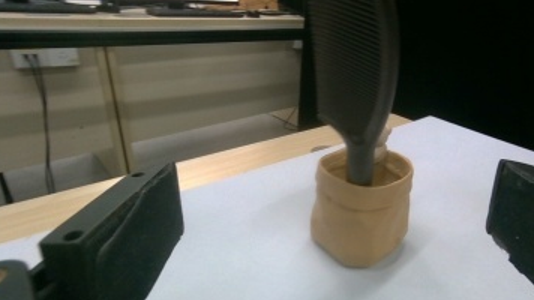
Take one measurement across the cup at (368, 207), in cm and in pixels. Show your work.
Actual size: about 7.4 cm
Opposite edges: (315, 202), (408, 212)
Apparent size = sqrt((408 - 315)^2 + (212 - 202)^2) = 94 px
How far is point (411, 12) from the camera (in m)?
1.148
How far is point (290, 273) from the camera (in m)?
0.250
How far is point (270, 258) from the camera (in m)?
0.262
